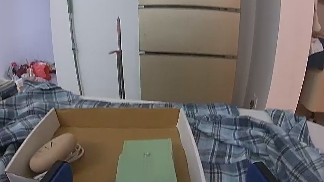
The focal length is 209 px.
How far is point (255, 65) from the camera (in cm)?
138.8
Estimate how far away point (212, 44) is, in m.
1.007
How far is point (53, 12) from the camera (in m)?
1.539
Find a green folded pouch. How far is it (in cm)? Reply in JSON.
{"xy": [147, 162], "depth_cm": 25.0}
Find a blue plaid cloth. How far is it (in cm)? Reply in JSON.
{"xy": [253, 147], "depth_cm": 30.0}
